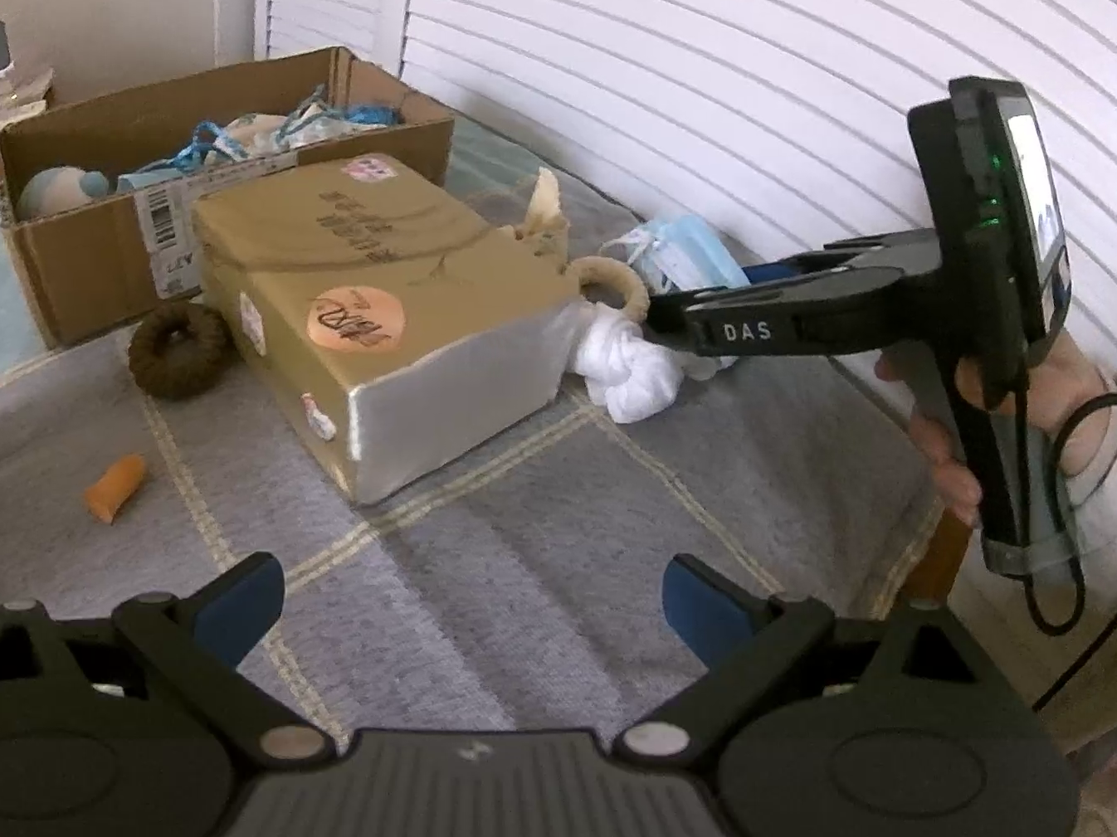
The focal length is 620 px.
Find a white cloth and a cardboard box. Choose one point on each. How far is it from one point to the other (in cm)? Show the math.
White cloth: at (636, 378), depth: about 23.3 cm
Cardboard box: at (87, 274), depth: about 21.9 cm
Gap in the image plane: about 23.0 cm
Depth gap = 23.3 - 21.9 = 1.4 cm
Straight-line distance = sqrt(gap in the image plane^2 + depth gap^2) = sqrt(23.0^2 + 1.4^2) = 23.0 cm
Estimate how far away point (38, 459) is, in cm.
19.8
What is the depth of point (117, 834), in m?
0.04
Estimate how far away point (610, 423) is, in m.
0.25
